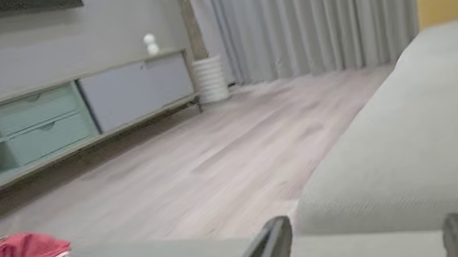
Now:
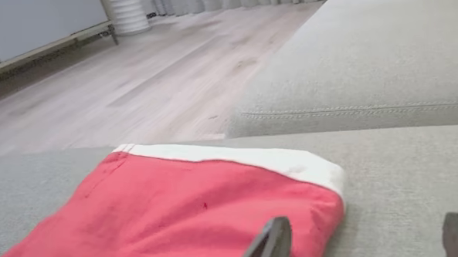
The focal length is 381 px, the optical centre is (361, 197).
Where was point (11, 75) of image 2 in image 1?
[111, 141]
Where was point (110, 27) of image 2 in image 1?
[195, 98]
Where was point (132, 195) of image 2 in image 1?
out of view
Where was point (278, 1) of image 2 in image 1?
[343, 66]
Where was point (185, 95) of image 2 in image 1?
[258, 161]
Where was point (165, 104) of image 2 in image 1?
[240, 170]
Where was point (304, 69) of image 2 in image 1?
[368, 159]
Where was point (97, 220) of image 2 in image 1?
out of view
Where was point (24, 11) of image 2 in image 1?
[126, 88]
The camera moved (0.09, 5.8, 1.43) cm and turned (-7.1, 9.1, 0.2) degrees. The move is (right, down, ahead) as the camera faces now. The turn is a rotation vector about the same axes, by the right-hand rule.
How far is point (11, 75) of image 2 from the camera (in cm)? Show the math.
Same point in image 1: (111, 141)
Lens distortion: too large to triangulate
Depth: about 227.0 cm
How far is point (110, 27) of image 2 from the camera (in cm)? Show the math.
Same point in image 1: (195, 98)
Lens distortion: too large to triangulate
Depth: about 253.1 cm
